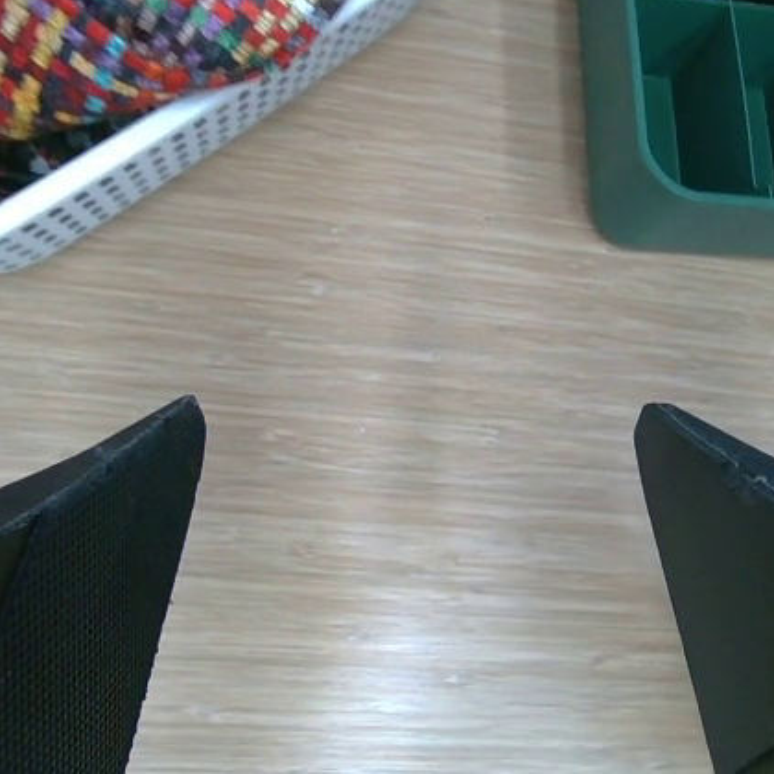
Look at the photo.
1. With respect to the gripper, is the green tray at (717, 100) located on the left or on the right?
right
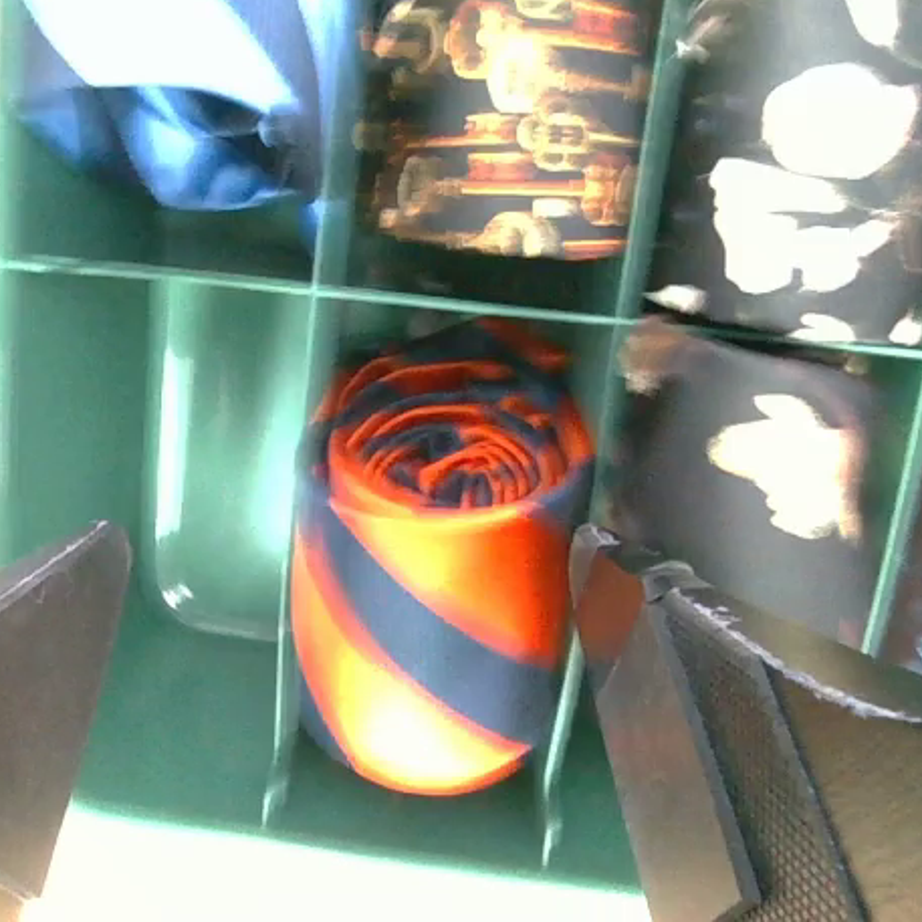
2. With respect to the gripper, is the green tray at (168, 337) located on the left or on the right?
left
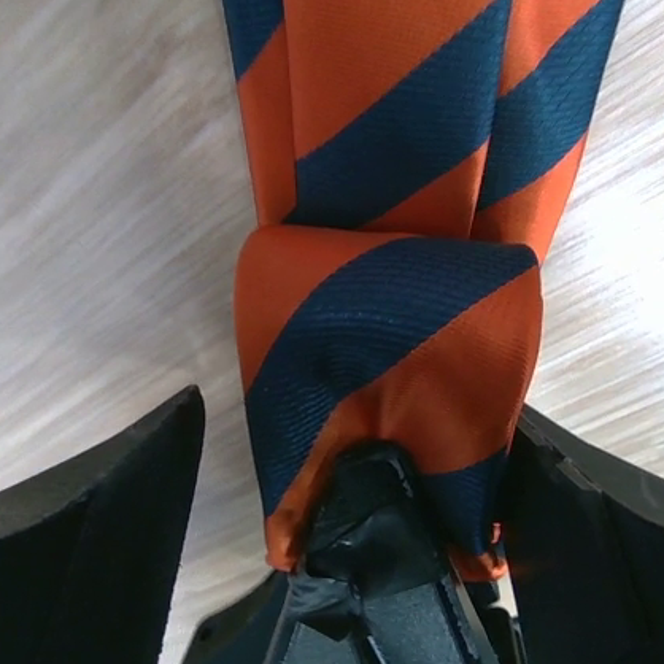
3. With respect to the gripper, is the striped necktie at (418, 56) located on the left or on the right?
right
